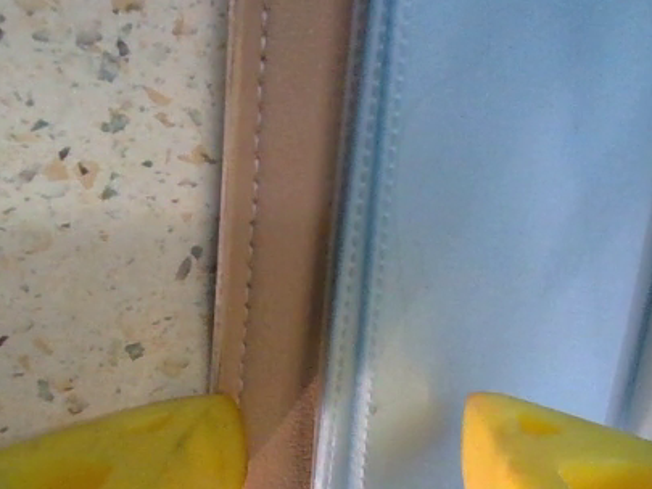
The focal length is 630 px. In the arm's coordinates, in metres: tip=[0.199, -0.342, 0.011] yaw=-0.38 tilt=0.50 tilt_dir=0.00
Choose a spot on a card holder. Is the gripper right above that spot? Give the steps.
Card holder: pixel (285, 132)
Spot straight below the gripper: (340, 425)
Offset right in the picture ~ -0.007 m
Offset up in the picture ~ 0.045 m
Picture right, in the arm's axes = (cos(yaw), sin(yaw)) = (cos(-0.38), sin(-0.38)) = (0.929, -0.371)
Picture up, in the arm's axes = (-sin(yaw), cos(yaw)) = (0.371, 0.929)
Move = offset right * picture right + offset up * picture up = -0.007 * (0.929, -0.371) + 0.045 * (0.371, 0.929) = (0.010, 0.044) m
New position = tip + move = (0.199, -0.342) + (0.010, 0.044) = (0.209, -0.298) m
Distance to move = sqrt(0.010**2 + 0.044**2) = 0.045 m
Lined up (within 0.02 m)? 0.045 >= 0.02, so no
